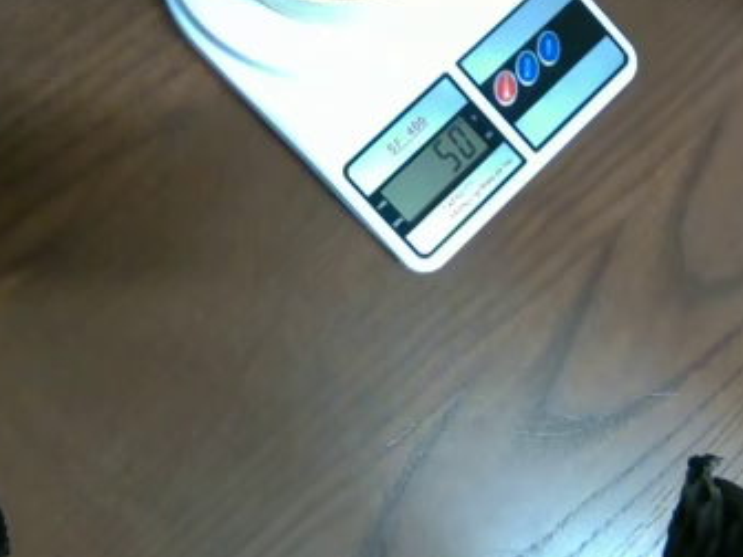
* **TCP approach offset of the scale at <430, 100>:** 25.6 cm.
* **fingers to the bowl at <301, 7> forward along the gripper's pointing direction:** 22.6 cm.
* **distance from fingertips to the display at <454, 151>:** 25.3 cm.
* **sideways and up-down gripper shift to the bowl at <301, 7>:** Left 1.5 cm, up 3.8 cm.
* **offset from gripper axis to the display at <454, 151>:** Right 5.2 cm, down 2.6 cm.
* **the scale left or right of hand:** Right.
